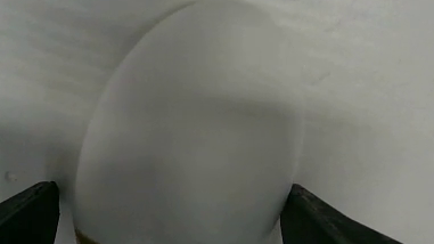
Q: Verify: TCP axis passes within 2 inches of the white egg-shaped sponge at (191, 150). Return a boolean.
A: true
